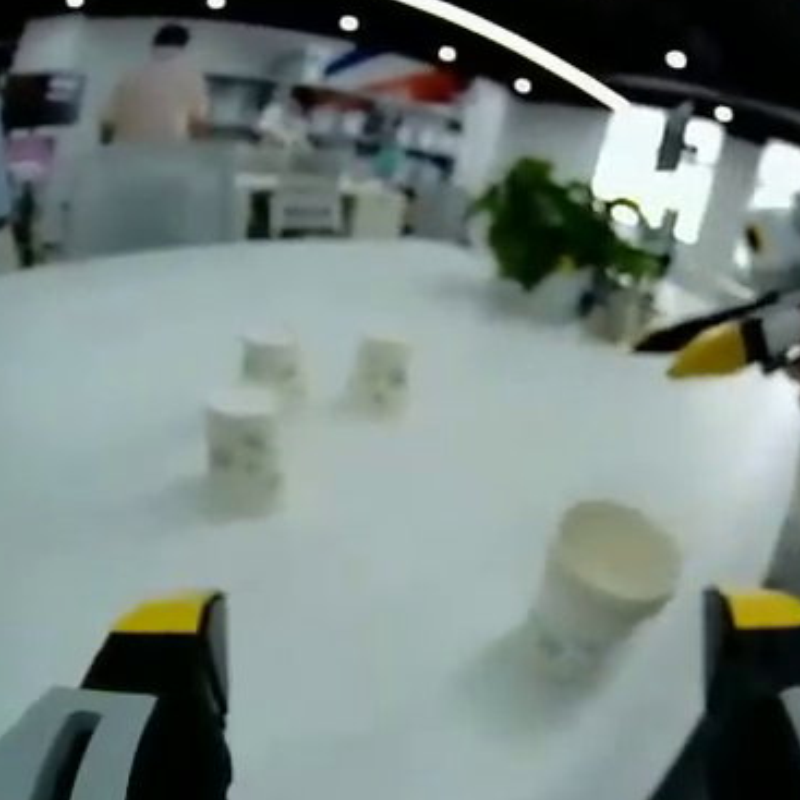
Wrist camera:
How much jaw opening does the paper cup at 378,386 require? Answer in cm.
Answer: I'd put it at 5.5 cm.
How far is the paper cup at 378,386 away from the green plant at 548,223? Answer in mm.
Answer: About 485 mm apart.
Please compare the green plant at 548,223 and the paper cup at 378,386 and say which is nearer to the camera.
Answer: It's the paper cup.
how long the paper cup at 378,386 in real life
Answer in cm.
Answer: close to 7.7 cm
